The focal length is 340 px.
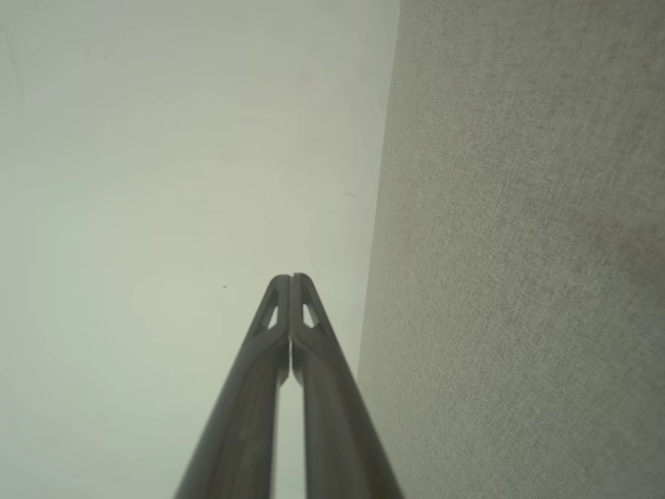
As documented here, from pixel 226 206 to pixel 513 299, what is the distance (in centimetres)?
43.1

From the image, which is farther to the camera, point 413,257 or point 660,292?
point 413,257

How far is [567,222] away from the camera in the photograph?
154 millimetres

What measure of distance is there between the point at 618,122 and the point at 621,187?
24 millimetres

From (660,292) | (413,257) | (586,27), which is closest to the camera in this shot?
(660,292)

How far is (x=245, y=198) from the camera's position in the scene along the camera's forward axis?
519mm

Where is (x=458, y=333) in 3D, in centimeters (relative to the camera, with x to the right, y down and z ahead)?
(8.7, 5.8, 23.8)

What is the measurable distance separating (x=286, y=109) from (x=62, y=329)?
0.512 meters

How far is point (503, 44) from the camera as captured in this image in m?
0.196

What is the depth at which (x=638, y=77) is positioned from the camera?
12.6cm

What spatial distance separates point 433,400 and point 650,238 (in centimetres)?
20.1

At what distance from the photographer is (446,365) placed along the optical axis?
255 mm

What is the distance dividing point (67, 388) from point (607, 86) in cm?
77.4

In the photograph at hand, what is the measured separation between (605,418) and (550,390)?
27 mm

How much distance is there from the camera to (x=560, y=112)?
0.159m

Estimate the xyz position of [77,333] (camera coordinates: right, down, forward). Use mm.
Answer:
(-432, 140, 528)

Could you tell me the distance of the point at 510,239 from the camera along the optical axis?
0.189 meters

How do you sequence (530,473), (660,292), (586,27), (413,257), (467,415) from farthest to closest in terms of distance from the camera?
(413,257), (467,415), (530,473), (586,27), (660,292)

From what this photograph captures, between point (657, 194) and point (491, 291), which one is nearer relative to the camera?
point (657, 194)

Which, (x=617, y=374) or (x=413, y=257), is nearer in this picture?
(x=617, y=374)

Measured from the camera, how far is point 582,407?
146 mm

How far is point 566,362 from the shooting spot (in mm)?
154

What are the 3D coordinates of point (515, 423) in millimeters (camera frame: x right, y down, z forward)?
(99, 94, 183)
